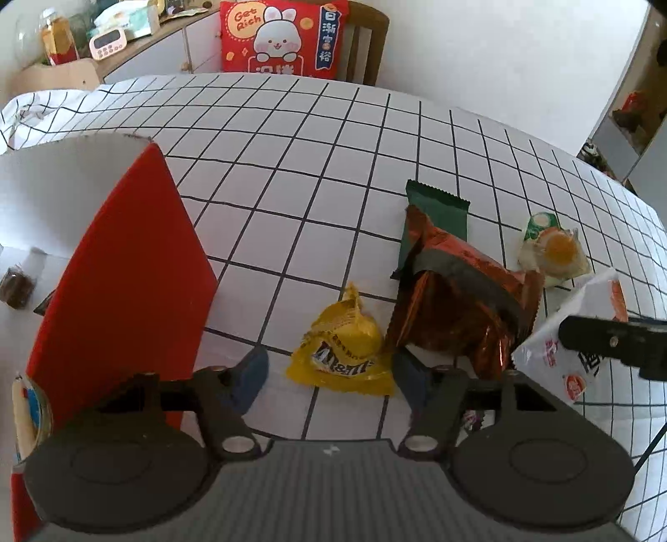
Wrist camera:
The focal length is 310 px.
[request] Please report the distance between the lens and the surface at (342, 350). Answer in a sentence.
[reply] From where the picture was taken, the surface at (342, 350) is about 138 mm away.
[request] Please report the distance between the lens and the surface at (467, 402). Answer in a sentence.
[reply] From where the picture was taken, the surface at (467, 402) is about 84 mm away.
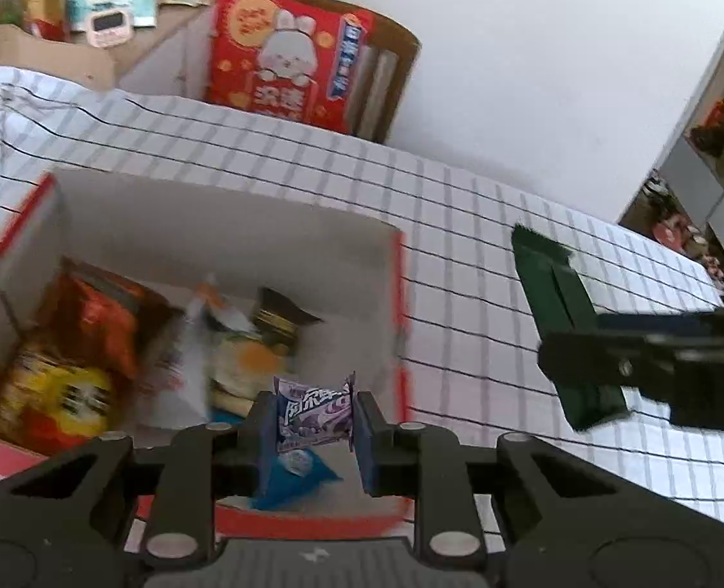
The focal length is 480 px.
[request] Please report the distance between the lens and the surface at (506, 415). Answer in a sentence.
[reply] From where the picture was taken, the surface at (506, 415) is about 396 mm away.
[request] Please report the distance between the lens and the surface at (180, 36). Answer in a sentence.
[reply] From where the picture was taken, the surface at (180, 36) is about 759 mm away.
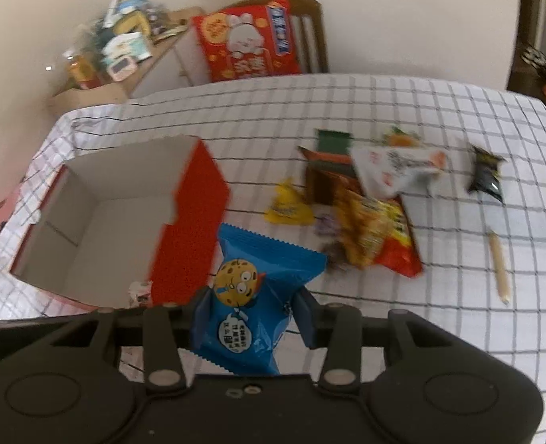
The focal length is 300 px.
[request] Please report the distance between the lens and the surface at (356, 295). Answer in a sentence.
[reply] From where the picture was taken, the surface at (356, 295) is about 297 mm away.
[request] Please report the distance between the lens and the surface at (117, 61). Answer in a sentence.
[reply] From where the picture was taken, the surface at (117, 61) is about 688 mm away.
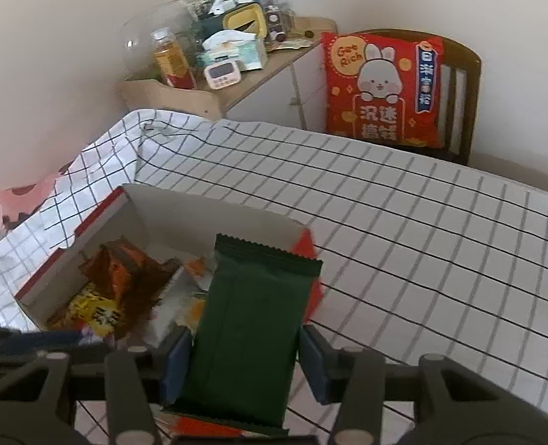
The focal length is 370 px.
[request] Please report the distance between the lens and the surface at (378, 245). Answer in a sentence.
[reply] From where the picture was taken, the surface at (378, 245) is about 439 mm away.
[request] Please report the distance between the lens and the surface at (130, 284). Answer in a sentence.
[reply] From where the picture was taken, the surface at (130, 284) is about 373 mm away.
